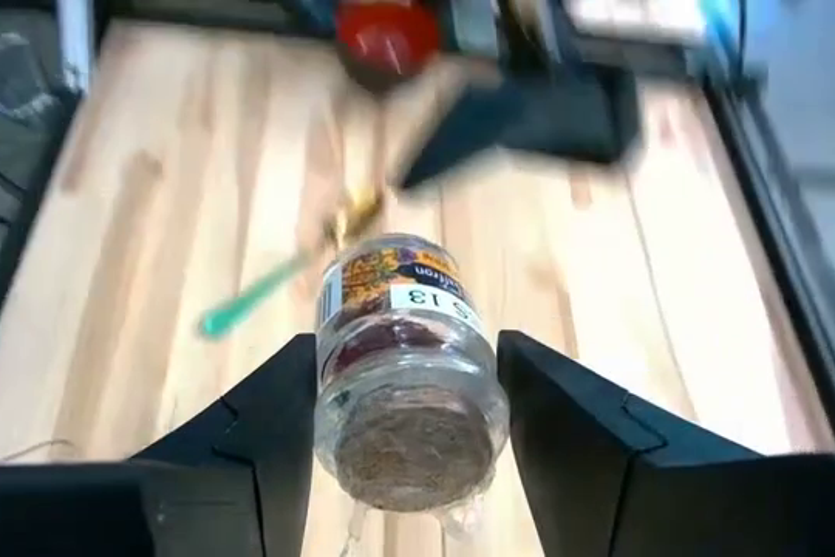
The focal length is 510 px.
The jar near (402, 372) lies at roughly 91 mm from the camera.
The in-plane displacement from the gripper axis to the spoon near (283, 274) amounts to 89 mm left and 102 mm down.
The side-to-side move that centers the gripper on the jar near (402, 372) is 5 mm left.
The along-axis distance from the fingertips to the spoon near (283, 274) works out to 329 mm.
